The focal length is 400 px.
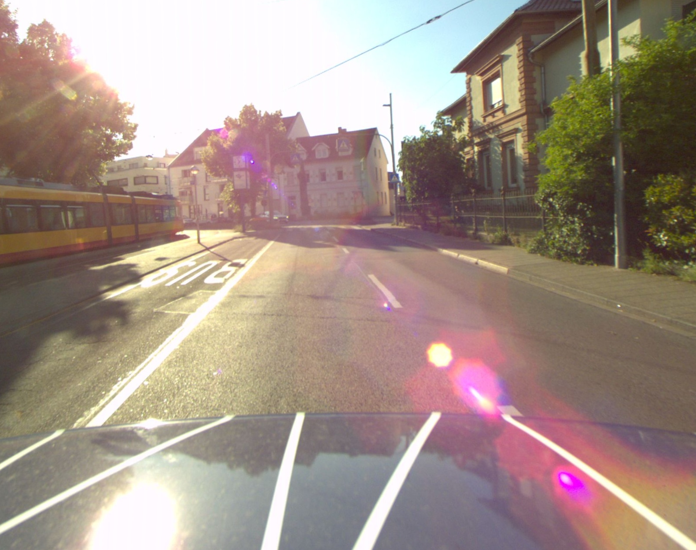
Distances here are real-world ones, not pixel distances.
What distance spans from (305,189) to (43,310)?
47.5 meters

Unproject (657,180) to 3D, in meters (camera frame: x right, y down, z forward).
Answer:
(6.27, -2.02, 8.88)

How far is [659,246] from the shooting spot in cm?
739

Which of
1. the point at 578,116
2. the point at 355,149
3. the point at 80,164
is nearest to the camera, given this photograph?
the point at 578,116

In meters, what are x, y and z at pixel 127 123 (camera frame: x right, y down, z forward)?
(-15.06, -10.19, 24.41)

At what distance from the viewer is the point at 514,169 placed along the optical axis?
61.7 ft

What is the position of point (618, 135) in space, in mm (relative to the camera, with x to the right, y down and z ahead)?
(4909, -2623, 7745)

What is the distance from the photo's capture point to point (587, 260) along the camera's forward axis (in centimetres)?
900

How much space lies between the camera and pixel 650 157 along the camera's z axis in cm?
791

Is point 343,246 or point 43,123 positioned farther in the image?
point 43,123

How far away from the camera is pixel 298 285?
872cm

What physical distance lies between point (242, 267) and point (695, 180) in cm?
982

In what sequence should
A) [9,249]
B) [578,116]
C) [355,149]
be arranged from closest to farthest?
[578,116]
[9,249]
[355,149]

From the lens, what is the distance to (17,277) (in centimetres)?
1117

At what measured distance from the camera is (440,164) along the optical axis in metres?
20.8

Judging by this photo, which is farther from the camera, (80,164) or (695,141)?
(80,164)

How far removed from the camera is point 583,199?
8.49m

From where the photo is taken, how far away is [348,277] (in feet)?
31.4

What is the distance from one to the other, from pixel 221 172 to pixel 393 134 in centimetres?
1958

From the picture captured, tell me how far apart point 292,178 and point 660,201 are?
54907 mm

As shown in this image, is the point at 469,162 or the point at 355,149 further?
the point at 355,149

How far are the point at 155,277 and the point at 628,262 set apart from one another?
10607 mm

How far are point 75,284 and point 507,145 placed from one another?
17.6m
